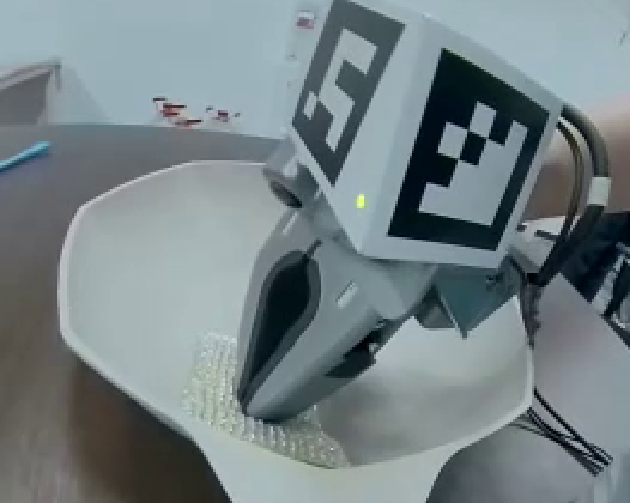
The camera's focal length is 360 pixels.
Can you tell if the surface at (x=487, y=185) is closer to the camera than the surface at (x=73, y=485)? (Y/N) Y
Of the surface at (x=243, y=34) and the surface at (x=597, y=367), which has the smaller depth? surface at (x=597, y=367)
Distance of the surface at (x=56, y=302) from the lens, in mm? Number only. 271
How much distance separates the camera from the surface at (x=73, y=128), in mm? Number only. 663
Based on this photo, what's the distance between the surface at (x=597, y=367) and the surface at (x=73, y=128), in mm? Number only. 958
